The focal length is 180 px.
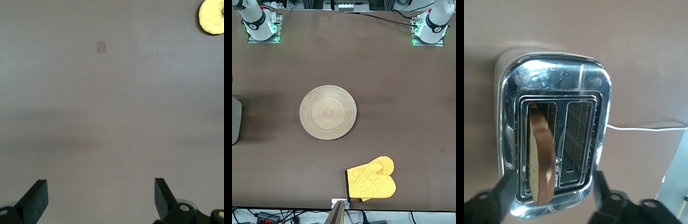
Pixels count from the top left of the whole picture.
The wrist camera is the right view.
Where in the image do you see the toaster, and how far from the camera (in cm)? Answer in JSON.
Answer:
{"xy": [553, 81], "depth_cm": 21.8}

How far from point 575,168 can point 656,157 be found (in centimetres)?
46.8

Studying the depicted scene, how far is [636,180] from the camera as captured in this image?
67.3 cm

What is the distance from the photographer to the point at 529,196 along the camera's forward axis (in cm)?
26.3

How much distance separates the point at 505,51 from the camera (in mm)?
347

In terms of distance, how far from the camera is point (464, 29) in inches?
12.12

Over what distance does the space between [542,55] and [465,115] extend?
0.24 metres

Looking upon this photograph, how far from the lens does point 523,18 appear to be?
342 millimetres

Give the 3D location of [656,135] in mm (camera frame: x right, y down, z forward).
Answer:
(277, 83, 632)

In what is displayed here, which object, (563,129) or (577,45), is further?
(577,45)

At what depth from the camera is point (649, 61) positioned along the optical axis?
1.661 feet

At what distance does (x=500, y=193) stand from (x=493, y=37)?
0.31 meters

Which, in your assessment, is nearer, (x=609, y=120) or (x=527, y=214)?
(x=527, y=214)

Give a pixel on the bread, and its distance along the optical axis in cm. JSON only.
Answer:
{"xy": [541, 158], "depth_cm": 17.3}

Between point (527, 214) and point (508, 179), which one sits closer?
point (508, 179)

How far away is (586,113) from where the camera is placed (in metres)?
0.27

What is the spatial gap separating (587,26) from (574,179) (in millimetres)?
320

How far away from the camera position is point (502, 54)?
345 millimetres

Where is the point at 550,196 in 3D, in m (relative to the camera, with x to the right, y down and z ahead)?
(-0.026, 0.087, 0.184)
